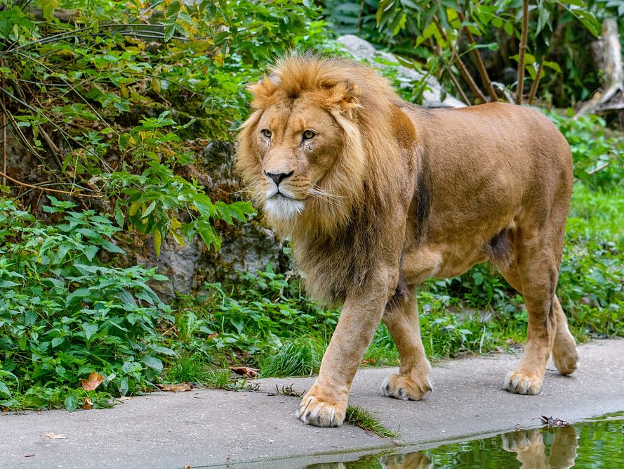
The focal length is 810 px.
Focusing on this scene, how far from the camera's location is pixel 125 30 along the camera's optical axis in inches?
231

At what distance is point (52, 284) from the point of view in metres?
4.85

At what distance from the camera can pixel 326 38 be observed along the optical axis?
30.1 ft

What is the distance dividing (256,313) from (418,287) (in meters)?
1.31

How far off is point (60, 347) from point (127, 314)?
1.37ft

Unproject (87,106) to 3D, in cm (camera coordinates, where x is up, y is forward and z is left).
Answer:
(95, 593, 166)

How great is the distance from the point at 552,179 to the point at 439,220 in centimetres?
103

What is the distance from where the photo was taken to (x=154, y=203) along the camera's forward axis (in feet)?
14.2

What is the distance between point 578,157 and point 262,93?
6929mm

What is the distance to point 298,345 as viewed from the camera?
18.0 feet

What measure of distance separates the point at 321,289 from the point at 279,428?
32.0 inches

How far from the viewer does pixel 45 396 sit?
4156mm

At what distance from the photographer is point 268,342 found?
570 centimetres

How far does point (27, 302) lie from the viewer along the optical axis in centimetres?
455

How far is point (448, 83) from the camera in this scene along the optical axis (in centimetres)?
789

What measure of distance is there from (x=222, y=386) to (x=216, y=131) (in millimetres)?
2457

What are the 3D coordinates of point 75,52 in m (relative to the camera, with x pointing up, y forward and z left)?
(1.25, 5.52, 1.63)

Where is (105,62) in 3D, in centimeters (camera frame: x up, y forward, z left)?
(118, 549, 141)

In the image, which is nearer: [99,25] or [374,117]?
[374,117]

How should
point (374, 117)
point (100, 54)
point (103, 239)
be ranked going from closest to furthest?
point (374, 117), point (103, 239), point (100, 54)

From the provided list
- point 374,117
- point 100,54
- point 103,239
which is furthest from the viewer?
point 100,54

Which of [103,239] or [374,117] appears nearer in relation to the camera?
[374,117]

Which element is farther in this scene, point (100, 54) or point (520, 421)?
point (100, 54)
